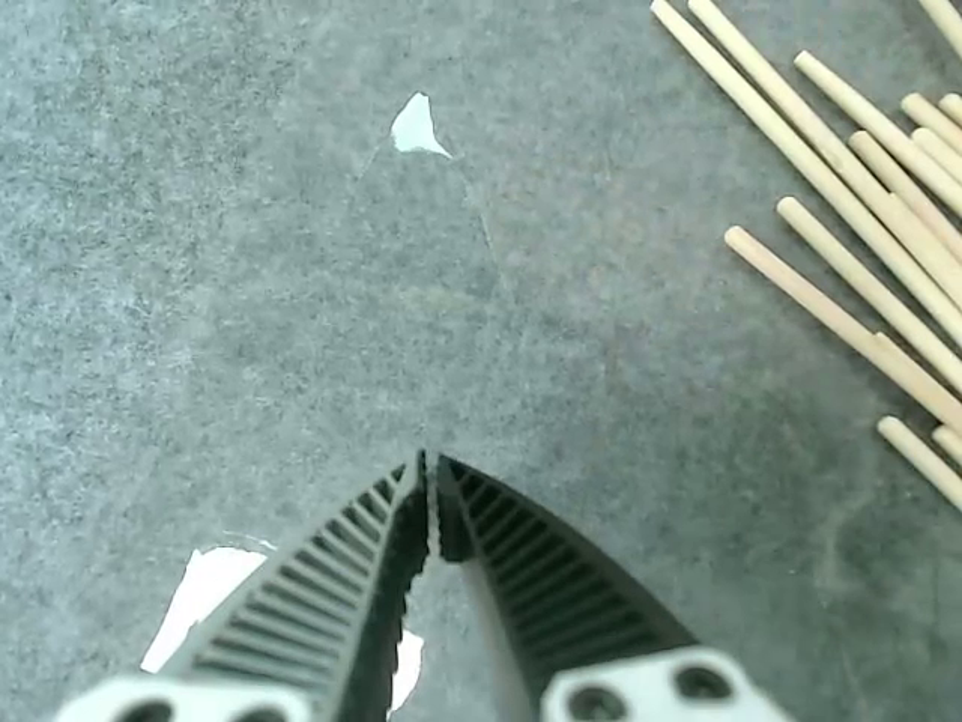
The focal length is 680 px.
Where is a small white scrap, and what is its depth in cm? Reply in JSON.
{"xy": [412, 128], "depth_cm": 21.2}
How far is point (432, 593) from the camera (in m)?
0.186
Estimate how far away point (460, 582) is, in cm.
18.5
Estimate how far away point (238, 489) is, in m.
0.197
